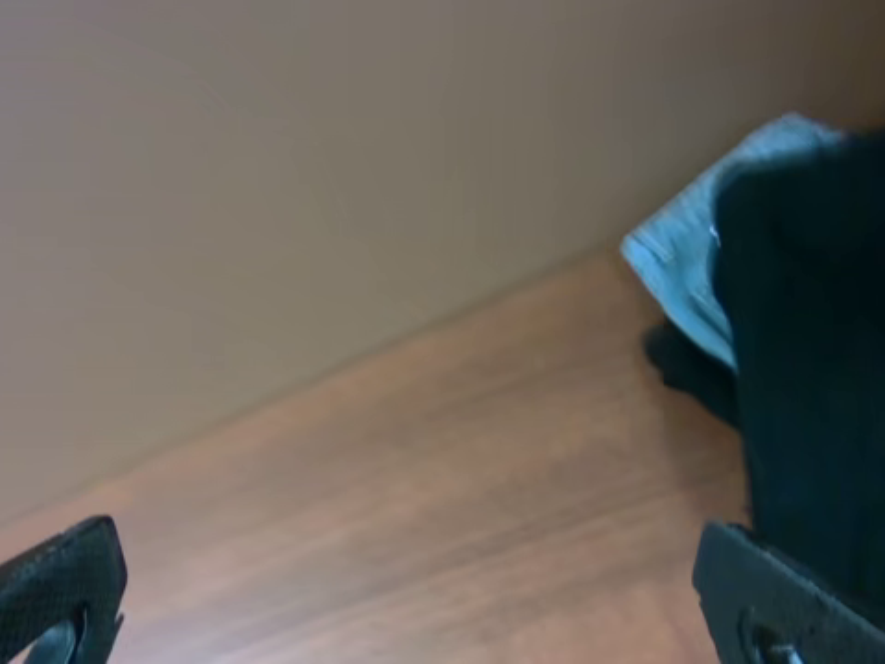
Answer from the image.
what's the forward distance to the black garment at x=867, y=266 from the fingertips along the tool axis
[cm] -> 27.1 centimetres.
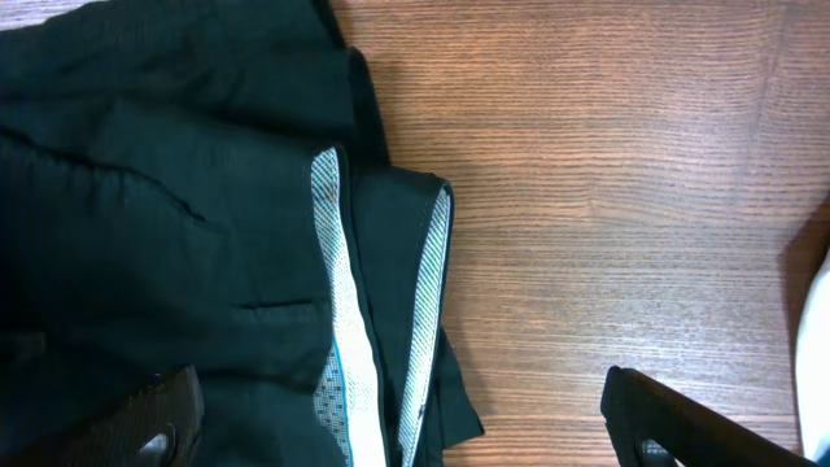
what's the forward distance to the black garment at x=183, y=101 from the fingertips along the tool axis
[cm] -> 14.6 centimetres.
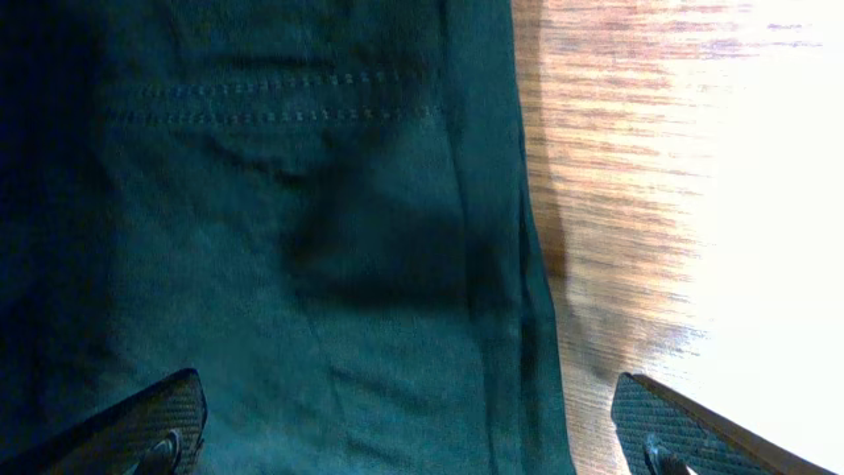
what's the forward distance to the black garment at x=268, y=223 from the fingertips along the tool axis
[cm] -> 3.5 centimetres.
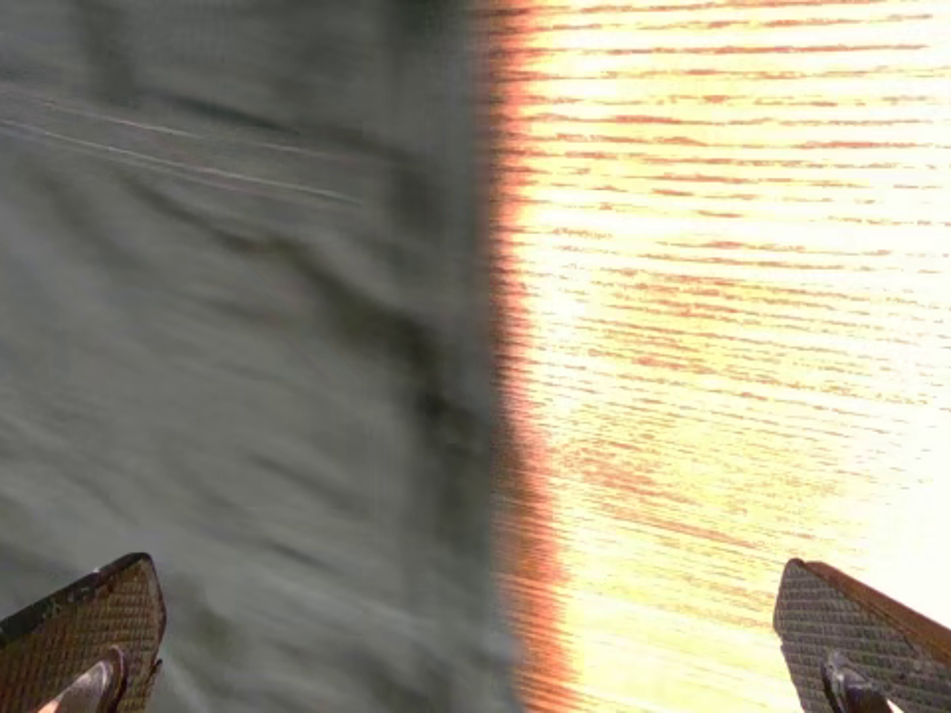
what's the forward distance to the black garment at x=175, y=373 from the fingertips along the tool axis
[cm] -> 7.4 centimetres.
